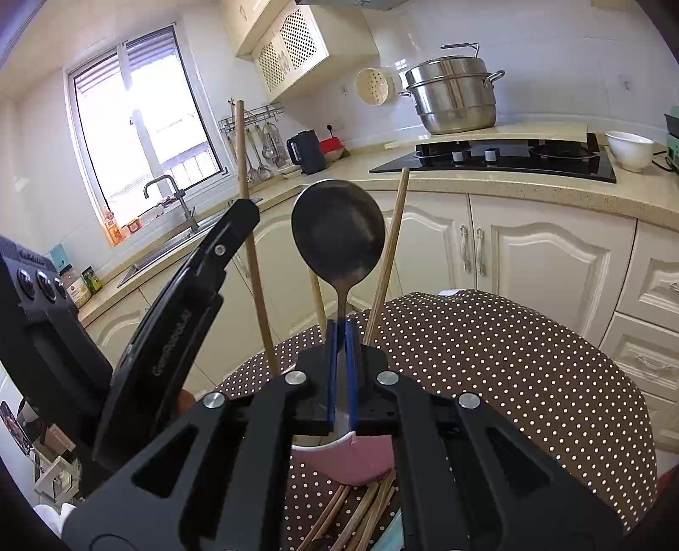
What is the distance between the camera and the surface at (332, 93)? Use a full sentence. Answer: The camera is separated from the surface at (332, 93) by 1423 mm.
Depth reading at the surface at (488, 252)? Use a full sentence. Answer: The range from the camera to the surface at (488, 252) is 576 mm.
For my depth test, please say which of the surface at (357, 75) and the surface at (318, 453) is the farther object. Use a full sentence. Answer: Ranking the surface at (357, 75) and the surface at (318, 453) by depth, the farther comes out as the surface at (357, 75).
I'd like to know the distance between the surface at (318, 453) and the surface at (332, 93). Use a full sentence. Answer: In the real scene, the surface at (318, 453) and the surface at (332, 93) are separated by 1763 mm, point to point.
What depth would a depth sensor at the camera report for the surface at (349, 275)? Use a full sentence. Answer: The camera sees the surface at (349, 275) at a depth of 123 mm.
